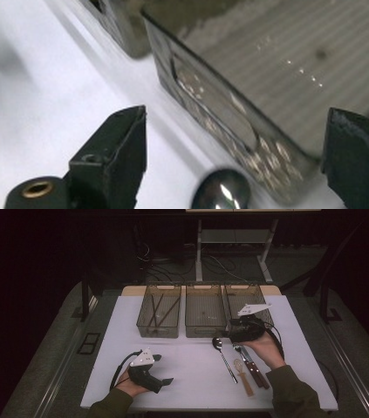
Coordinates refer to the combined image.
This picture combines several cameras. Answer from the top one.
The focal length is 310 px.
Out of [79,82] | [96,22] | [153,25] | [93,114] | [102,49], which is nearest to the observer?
[153,25]

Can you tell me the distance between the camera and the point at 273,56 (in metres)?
0.28

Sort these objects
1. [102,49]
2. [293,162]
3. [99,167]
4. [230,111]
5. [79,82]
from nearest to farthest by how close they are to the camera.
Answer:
[99,167]
[293,162]
[230,111]
[79,82]
[102,49]

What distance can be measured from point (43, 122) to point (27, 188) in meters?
0.21

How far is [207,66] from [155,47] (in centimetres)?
6.5

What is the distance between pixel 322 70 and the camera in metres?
0.26

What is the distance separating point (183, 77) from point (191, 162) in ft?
0.20

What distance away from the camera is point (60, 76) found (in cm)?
29.0

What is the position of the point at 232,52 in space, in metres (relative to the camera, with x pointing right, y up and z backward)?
(0.045, 0.048, -0.287)

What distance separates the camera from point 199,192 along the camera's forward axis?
7.71 inches

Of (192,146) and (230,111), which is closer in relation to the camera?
(230,111)

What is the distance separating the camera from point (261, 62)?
276mm

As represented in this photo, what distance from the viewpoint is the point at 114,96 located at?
27.0cm

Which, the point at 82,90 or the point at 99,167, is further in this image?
the point at 82,90

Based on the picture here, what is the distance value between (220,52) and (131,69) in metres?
0.08

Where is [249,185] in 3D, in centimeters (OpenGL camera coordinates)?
(4.1, -5.1, -19.3)

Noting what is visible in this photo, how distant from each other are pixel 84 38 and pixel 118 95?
3.44 inches

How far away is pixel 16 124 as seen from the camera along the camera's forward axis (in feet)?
0.86

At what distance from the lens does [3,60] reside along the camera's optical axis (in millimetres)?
310

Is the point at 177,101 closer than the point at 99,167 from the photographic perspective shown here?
No

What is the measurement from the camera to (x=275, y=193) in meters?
0.20

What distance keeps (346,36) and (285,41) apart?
0.06 m

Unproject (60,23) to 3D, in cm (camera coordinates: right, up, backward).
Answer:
(-13.0, 8.5, -33.5)
